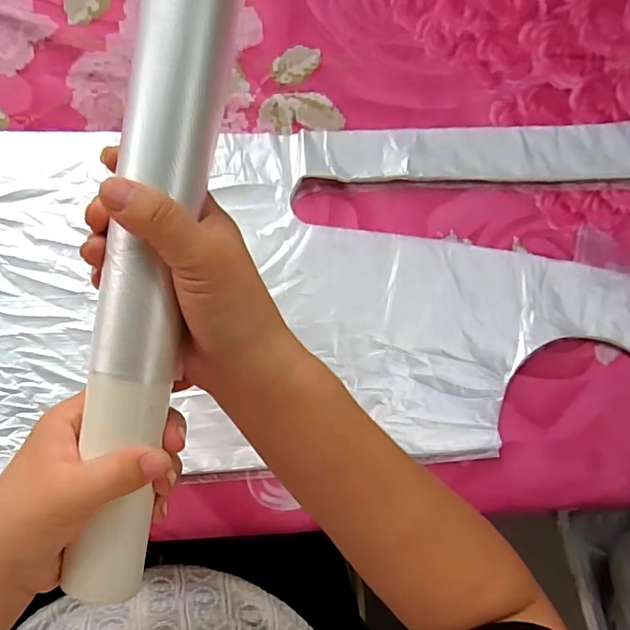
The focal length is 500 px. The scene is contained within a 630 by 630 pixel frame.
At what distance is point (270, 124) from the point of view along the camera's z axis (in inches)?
19.01

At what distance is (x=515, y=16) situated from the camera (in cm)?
59.2

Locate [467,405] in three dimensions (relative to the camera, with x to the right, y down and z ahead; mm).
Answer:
(123, 82, 443)

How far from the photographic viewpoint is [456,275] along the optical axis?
1.580 ft

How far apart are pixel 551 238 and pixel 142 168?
41.5cm

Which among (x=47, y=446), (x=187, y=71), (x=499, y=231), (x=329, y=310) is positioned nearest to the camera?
(x=47, y=446)

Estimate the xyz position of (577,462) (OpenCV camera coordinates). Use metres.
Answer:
(0.218, 0.133, 0.459)

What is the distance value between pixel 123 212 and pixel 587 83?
1.772 ft

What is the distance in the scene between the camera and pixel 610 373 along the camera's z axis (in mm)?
496

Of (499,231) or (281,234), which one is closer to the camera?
(281,234)

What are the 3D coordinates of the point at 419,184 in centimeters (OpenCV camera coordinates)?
(8.6, -11.0, 50.1)

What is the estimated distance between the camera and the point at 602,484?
458mm

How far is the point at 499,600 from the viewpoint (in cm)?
25.4

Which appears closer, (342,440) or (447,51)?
(342,440)

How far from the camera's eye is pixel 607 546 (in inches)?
37.51

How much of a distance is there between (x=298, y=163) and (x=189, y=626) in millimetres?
394

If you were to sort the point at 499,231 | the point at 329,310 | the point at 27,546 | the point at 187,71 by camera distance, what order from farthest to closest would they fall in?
the point at 499,231, the point at 329,310, the point at 187,71, the point at 27,546

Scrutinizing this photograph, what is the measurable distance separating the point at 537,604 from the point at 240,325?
21.2 centimetres

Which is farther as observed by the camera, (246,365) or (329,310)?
(329,310)

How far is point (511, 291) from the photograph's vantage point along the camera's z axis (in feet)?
1.608

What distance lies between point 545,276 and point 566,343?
64 mm

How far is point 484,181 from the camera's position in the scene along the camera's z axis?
0.522m

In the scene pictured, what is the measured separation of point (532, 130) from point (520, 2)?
0.142m
